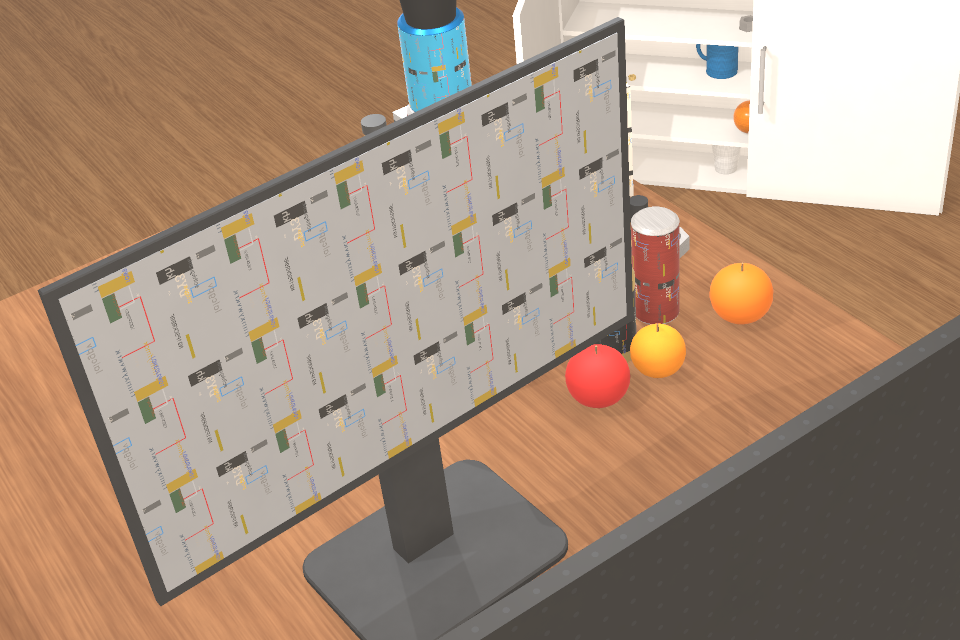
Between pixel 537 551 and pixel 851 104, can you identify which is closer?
pixel 537 551

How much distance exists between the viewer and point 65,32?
4.31 meters

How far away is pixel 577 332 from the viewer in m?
1.27

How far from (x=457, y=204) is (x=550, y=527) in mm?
375

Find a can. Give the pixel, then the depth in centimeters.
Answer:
[434,61], 147.8 centimeters

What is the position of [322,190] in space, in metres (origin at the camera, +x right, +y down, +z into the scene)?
(-0.117, -0.096, 0.997)

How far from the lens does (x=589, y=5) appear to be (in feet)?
10.55

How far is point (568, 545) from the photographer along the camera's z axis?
1298 mm

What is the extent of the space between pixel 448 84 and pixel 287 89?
2470mm

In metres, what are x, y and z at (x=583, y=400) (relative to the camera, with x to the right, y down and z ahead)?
(0.109, 0.085, 1.418)

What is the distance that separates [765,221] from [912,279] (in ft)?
1.24

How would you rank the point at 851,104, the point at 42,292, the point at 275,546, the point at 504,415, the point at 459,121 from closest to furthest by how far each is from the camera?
the point at 42,292, the point at 459,121, the point at 275,546, the point at 504,415, the point at 851,104

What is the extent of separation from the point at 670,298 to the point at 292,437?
57.2 centimetres

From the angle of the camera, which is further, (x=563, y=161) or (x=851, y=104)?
(x=851, y=104)

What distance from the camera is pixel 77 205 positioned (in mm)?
3501

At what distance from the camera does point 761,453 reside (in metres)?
1.08

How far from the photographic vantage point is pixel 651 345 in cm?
143.8

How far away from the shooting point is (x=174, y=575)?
1.08 metres
